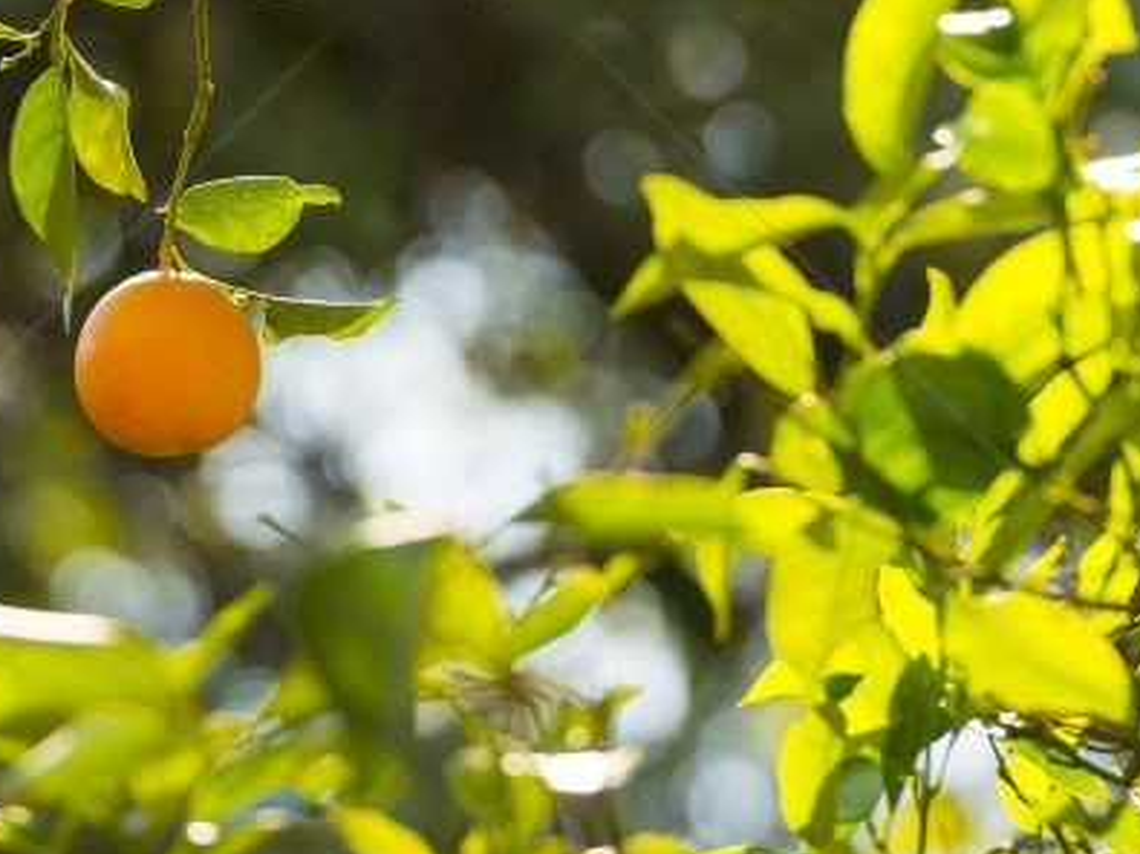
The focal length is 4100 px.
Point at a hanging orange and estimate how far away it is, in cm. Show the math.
Location: (168, 364)
Opposite edges: (119, 448), (215, 281)
Size in the image = sqrt((215 - 119)^2 + (448 - 281)^2) = 193 px
Real size ≈ 6.6 cm
Distance = focal length * real size / size in the image = 4100 * 6.6 / 193 = 140.2 cm
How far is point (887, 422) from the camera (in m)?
1.013
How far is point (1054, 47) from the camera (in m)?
1.024
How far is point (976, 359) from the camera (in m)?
1.024
